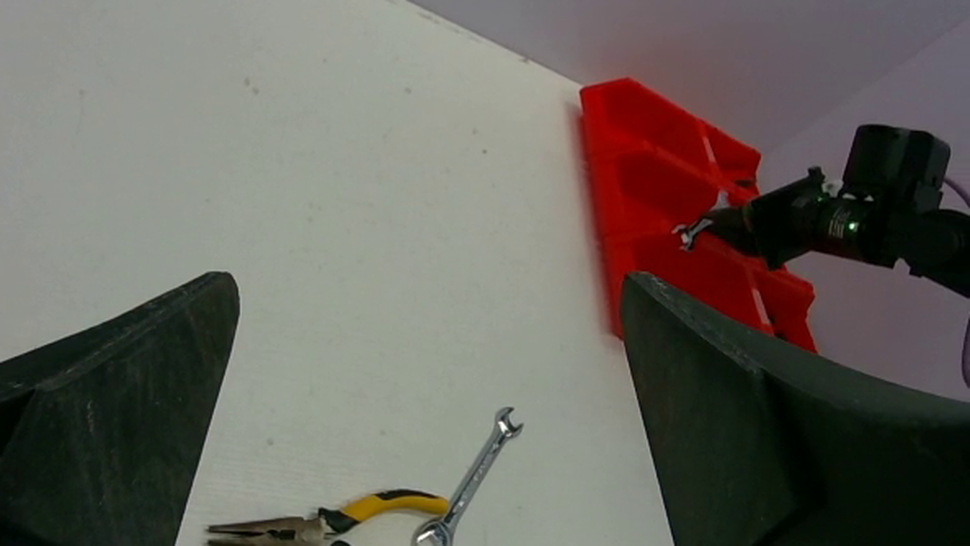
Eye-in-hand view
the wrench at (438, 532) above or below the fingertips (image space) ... below
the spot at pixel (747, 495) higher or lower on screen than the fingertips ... lower
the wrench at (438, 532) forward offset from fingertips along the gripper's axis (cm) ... 3.0
